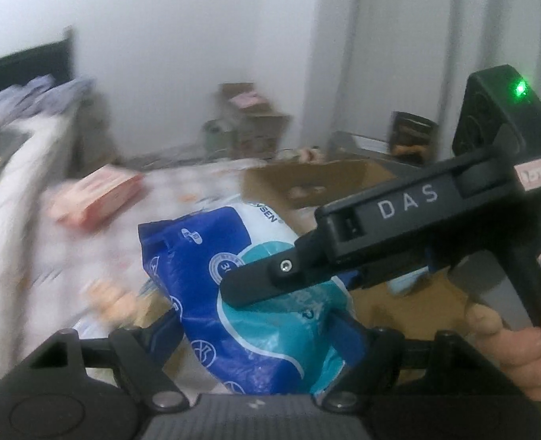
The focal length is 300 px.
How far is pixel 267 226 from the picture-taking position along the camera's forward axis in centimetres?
15.3

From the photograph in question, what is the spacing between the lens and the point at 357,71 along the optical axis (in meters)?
1.592

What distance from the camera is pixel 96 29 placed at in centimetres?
130.2

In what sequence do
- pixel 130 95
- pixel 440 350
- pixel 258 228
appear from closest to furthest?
pixel 440 350 < pixel 258 228 < pixel 130 95

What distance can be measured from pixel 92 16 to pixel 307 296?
2022mm

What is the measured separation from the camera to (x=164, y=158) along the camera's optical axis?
75.54 inches

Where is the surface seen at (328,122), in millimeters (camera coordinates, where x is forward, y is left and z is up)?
(1817, -373, 627)

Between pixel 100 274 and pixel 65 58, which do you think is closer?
pixel 100 274

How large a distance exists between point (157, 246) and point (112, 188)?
0.442 meters

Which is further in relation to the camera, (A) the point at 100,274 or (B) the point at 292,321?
(A) the point at 100,274

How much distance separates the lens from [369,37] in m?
1.438

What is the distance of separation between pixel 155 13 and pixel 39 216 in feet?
5.336

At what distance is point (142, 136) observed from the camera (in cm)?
184.8

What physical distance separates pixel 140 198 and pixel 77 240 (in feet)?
0.564

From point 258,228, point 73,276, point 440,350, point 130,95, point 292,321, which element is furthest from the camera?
point 130,95

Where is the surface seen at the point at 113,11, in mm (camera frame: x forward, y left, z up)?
(1289, 935, 1306)

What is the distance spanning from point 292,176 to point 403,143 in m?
0.889

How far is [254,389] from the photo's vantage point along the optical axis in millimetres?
111

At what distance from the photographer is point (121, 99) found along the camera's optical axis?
64.74 inches

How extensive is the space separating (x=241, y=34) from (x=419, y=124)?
4.470 feet

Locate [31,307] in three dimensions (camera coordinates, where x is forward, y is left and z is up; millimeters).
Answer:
(304, 339, -118)

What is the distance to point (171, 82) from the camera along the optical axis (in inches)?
68.64

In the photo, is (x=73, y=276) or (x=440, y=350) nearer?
(x=440, y=350)
